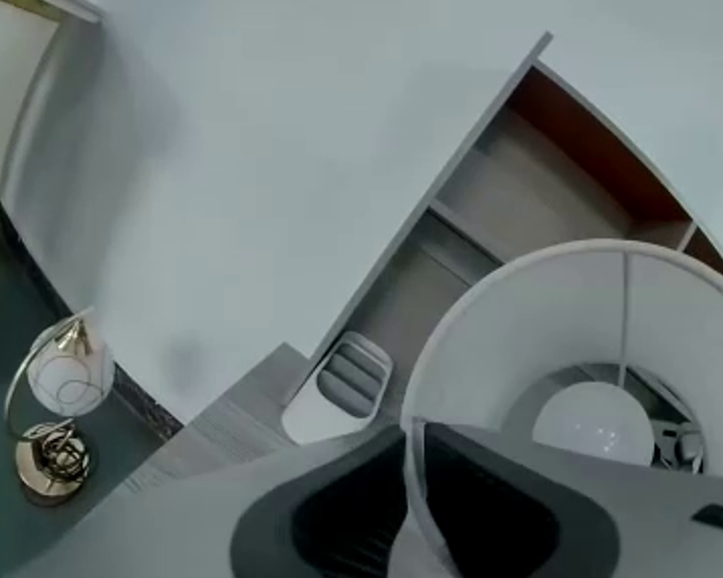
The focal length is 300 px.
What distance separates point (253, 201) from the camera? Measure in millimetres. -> 509
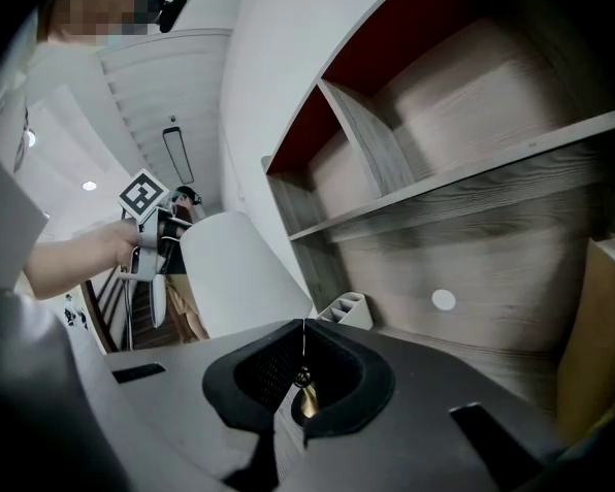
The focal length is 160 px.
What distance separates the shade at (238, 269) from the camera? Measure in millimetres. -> 140
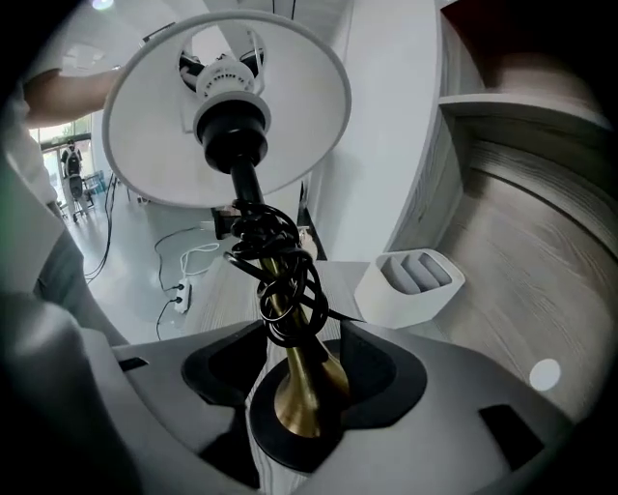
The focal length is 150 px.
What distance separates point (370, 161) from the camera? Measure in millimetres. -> 497
